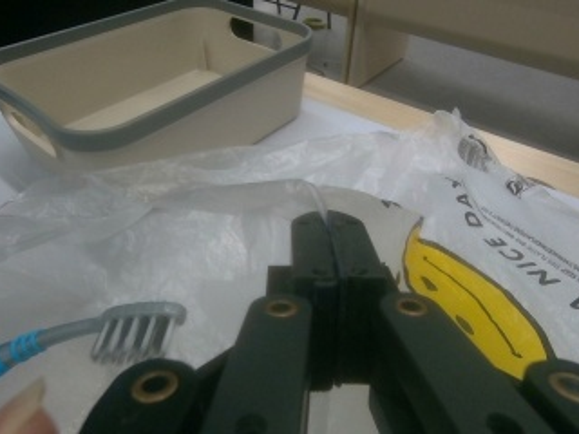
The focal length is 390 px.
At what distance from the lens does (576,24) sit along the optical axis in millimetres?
1281

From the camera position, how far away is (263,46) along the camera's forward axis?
0.460m

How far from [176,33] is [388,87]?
1742 mm

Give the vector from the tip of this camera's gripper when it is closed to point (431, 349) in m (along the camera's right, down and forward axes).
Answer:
(0.013, 0.012, -0.053)

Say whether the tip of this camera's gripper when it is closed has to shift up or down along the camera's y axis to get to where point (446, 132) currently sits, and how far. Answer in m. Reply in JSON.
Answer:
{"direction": "up", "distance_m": 0.084}

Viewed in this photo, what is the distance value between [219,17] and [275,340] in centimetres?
49.4

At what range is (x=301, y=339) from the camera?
0.063 m

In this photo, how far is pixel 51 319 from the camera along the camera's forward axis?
25.5 cm

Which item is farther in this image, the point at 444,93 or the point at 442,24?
the point at 444,93

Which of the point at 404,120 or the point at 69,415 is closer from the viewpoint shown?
the point at 69,415

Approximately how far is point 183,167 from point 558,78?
254.7 centimetres

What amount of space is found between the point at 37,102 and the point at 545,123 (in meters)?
2.079

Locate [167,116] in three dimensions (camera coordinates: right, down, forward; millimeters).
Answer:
(-91, -75, 291)

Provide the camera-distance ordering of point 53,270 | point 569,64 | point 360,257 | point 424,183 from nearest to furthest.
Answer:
point 360,257 < point 53,270 < point 424,183 < point 569,64

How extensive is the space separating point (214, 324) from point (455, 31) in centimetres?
165.7

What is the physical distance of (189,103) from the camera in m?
0.303

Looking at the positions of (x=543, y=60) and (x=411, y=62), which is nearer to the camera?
(x=543, y=60)

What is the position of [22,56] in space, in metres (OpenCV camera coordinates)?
(-0.253, -0.152, 0.369)

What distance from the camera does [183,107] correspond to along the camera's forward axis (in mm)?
300

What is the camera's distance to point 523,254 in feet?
0.914

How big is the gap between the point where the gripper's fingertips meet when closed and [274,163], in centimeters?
22.2

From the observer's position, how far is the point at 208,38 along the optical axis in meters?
0.499

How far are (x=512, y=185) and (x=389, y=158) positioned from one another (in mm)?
94

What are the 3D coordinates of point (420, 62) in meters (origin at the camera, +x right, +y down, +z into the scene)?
(0.752, -0.887, 2.250)

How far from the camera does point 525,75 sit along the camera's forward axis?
86.37 inches

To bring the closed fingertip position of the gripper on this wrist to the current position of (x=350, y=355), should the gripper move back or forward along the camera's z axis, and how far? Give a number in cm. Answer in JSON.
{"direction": "back", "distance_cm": 3.2}

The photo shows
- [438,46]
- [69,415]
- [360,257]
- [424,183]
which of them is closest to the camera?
[360,257]
